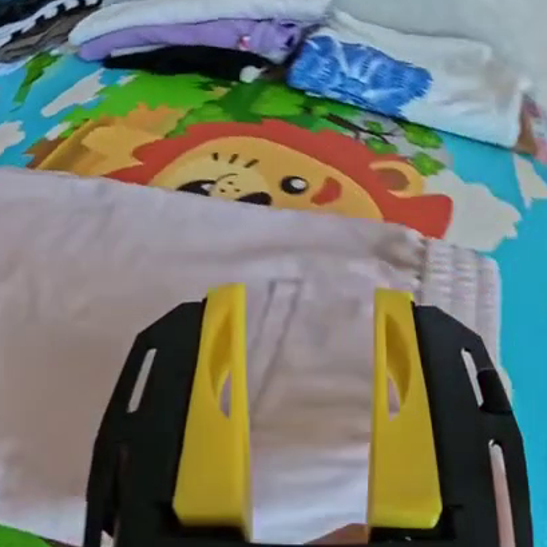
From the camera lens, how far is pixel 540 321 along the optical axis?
0.31 meters

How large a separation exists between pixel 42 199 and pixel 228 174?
0.20m

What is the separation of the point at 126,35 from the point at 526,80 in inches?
27.27

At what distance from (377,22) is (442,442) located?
861 millimetres

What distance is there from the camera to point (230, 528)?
0.06 metres

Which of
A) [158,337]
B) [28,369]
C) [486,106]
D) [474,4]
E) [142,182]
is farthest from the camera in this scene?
[474,4]

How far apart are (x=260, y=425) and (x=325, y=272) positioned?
0.426ft

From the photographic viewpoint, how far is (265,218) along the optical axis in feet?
1.08

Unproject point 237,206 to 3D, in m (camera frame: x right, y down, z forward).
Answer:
(-0.034, -0.061, 0.344)

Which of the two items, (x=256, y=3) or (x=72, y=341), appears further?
(x=256, y=3)

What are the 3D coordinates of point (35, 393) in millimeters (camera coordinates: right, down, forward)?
(-171, 82, 231)

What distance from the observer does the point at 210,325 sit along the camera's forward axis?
0.10 metres

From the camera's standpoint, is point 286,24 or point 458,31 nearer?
point 286,24

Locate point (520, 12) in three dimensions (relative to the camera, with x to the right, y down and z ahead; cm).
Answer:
(49.0, -54.8, 56.1)

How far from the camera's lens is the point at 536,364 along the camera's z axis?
28.0 cm

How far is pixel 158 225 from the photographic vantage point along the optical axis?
32.9 centimetres

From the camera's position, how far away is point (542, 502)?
8.22 inches

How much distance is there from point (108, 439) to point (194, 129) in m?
0.46

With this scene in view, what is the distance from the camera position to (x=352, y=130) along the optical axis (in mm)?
492

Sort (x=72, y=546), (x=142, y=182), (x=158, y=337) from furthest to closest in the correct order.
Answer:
(x=142, y=182), (x=72, y=546), (x=158, y=337)

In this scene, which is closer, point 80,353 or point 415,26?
point 80,353

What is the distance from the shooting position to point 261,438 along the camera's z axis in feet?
0.71

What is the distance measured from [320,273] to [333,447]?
5.32 inches
